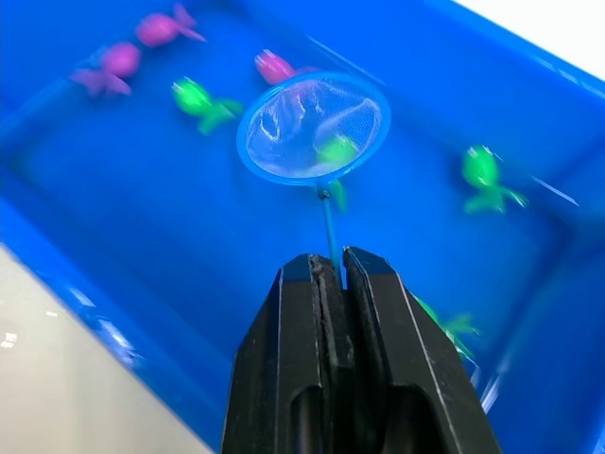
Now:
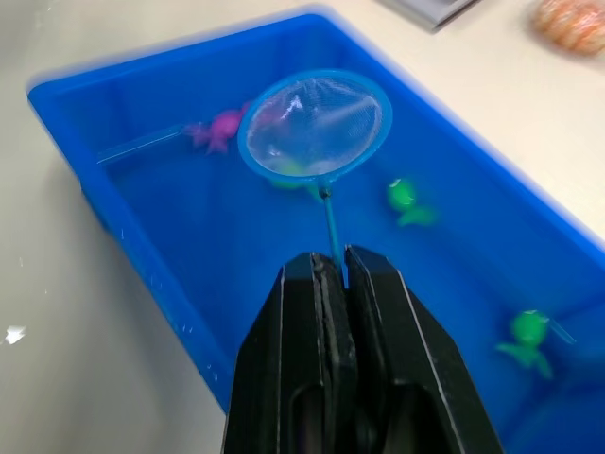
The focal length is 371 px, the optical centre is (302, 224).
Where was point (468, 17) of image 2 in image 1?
out of view
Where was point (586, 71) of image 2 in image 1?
out of view
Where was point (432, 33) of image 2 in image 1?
out of view
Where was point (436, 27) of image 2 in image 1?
out of view
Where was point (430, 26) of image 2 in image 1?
out of view
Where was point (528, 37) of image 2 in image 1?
out of view
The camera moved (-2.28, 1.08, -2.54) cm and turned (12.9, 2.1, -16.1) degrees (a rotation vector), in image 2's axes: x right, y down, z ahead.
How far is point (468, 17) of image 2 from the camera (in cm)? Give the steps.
In image 1: out of view, so can't triangulate
Depth ≈ 42.9 cm
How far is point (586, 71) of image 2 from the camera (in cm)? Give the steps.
In image 1: out of view, so can't triangulate
Depth ≈ 39.7 cm
